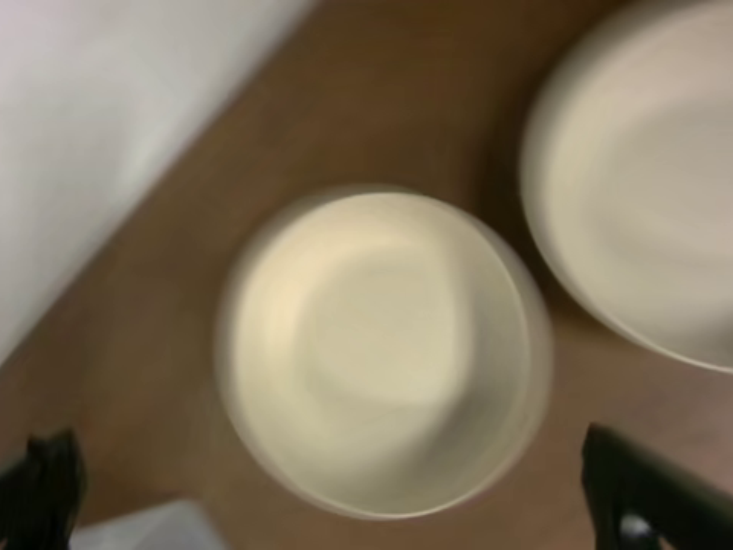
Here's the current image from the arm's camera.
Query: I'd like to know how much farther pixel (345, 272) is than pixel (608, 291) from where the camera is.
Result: 5.0 cm.
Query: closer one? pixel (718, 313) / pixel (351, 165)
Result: Pixel (718, 313).
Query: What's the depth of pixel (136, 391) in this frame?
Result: 39.7 cm.
